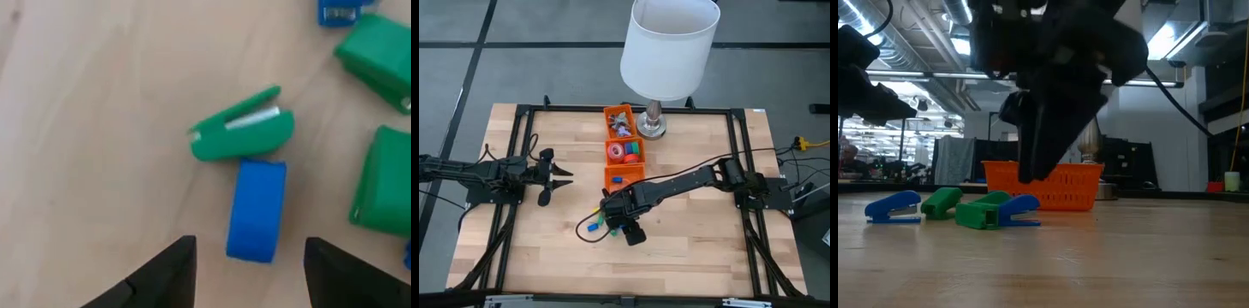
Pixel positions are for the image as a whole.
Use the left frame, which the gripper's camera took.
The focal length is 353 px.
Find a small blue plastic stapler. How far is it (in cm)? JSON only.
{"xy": [257, 210], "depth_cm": 12.6}
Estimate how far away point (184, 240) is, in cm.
10.1
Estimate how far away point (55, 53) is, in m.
0.148
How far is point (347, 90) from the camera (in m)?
0.139
